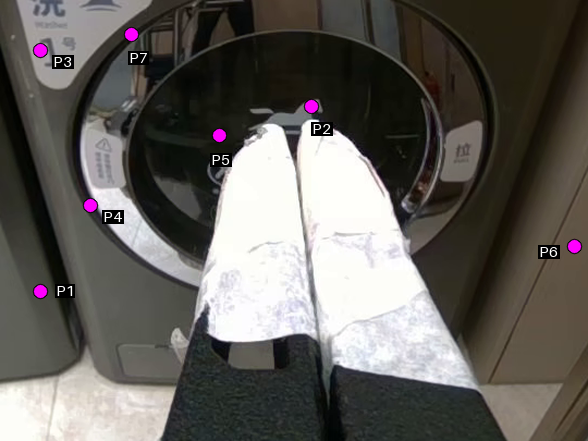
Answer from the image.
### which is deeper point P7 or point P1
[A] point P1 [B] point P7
A

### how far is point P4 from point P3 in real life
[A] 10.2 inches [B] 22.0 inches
A

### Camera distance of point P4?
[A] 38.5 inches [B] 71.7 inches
A

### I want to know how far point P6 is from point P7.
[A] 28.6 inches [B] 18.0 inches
A

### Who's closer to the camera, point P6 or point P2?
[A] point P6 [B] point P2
B

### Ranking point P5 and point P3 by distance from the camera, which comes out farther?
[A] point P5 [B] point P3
A

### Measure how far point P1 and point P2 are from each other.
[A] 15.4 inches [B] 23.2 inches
B

